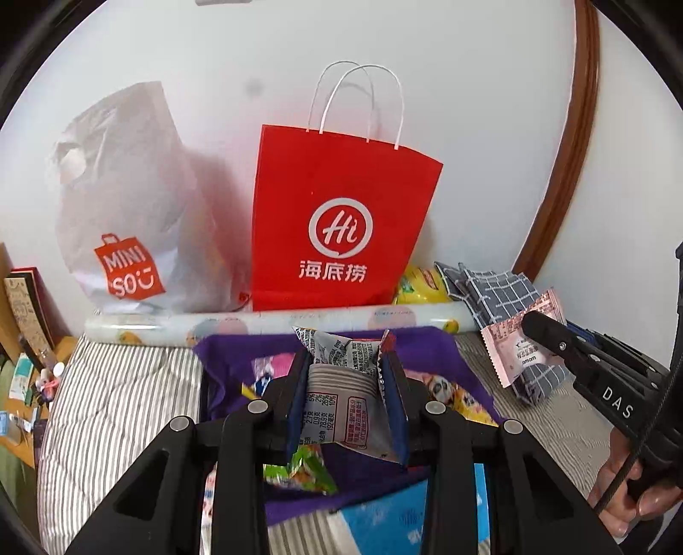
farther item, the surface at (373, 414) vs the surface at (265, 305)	The surface at (265, 305).
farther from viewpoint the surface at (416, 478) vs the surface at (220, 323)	The surface at (220, 323).
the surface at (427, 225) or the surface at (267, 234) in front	The surface at (267, 234).
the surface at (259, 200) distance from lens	29 cm.
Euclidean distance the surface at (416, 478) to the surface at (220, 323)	28 cm.
